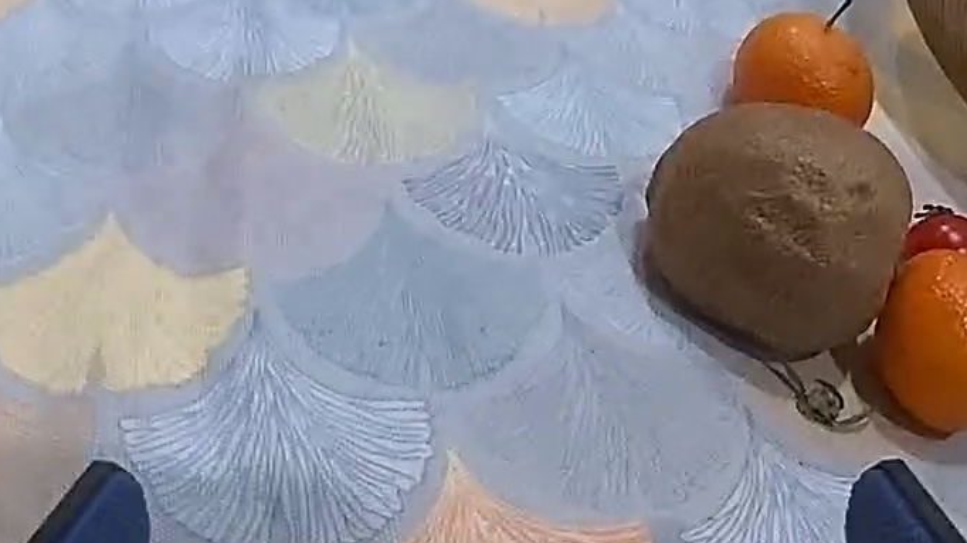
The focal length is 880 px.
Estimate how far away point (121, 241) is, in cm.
17.6
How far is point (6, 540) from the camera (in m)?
0.123
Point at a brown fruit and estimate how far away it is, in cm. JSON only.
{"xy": [779, 210], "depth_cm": 17.2}
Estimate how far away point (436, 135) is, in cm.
22.5
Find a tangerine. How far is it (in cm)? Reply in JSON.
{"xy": [953, 339], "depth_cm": 16.9}
